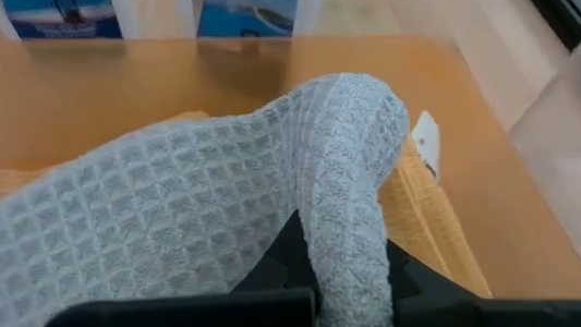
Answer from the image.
The pale grey waffle-weave cloth @ 198,203 sits 122mm from the camera.
The distance from the camera to the spot at pixel 371,121 is 102mm.
Of the spot at pixel 489,232 and the spot at pixel 177,70, the lower depth value goes to the spot at pixel 489,232.
When the spot at pixel 350,186 and the spot at pixel 482,247 are compared by camera distance, the farther is the spot at pixel 482,247.
The range from the camera to the spot at pixel 221,275 is 116mm.
